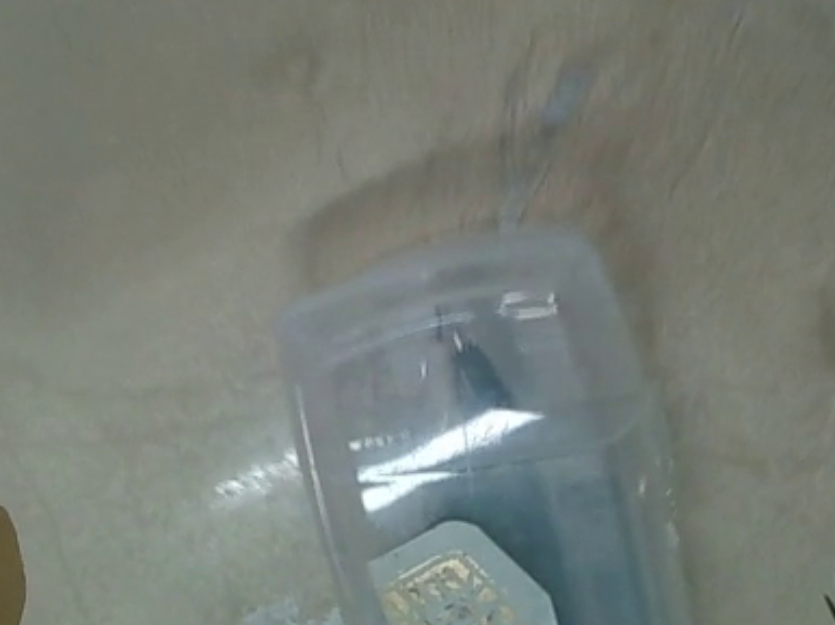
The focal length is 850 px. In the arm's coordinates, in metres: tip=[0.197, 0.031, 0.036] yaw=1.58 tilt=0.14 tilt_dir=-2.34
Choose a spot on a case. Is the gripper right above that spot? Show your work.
Case: pixel (487, 528)
Spot straight below the gripper: (453, 420)
Gap right in the picture ≈ 0.005 m
Gap up in the picture ≈ -0.015 m
Picture right, in the arm's axes = (cos(yaw), sin(yaw)) = (cos(1.58), sin(1.58)) = (-0.009, 1.000)
Picture up, in the arm's axes = (-sin(yaw), cos(yaw)) = (-1.000, -0.009)
Move = gap right × picture right + gap up × picture up = 0.005 × (-0.009, 1.000) + (-0.015) × (-1.000, -0.009) = (0.015, 0.005) m
Goal = tip + move = (0.197, 0.031) + (0.015, 0.005) = (0.212, 0.036) m
Length of the move = √(0.015² + 0.005²) = 0.016 m
Lined up (within 0.02 m)? 0.016 < 0.02, so yes
